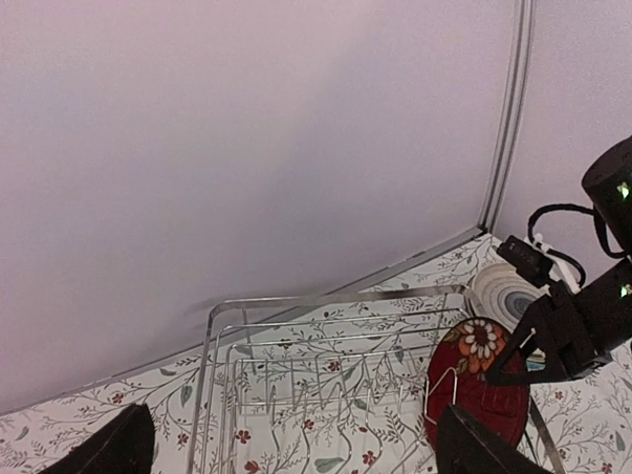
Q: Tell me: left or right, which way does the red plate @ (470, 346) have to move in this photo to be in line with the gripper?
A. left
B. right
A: A. left
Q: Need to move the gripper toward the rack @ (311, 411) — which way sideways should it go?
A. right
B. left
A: A. right
